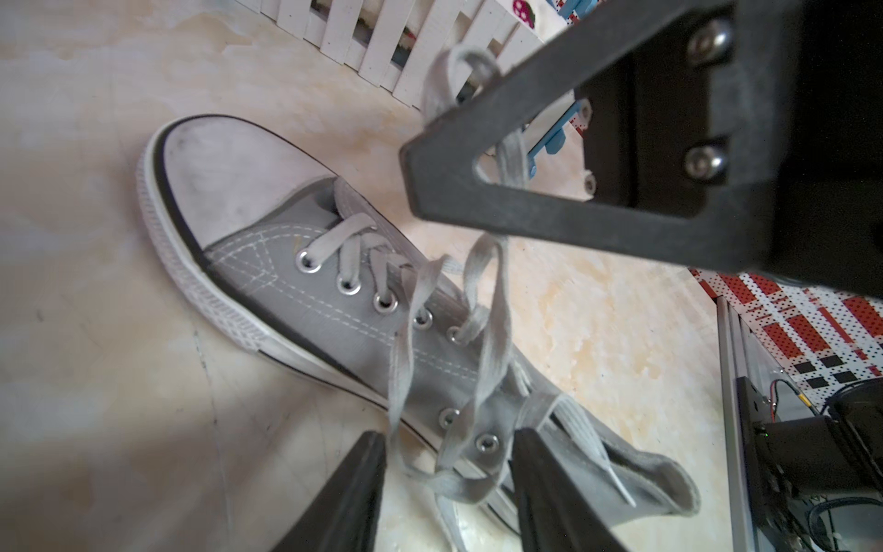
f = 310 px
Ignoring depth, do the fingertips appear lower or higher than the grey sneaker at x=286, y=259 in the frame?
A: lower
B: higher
A: lower
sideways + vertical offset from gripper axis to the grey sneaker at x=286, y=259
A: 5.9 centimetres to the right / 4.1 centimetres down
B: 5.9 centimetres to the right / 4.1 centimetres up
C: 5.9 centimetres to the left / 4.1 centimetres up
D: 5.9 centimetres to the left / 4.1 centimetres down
C: 5.9 centimetres to the left / 4.1 centimetres up
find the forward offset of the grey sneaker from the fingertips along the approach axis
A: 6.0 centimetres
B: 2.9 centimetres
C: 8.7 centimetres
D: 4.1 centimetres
D: 4.1 centimetres
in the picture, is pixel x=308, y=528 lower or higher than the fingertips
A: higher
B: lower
B: lower
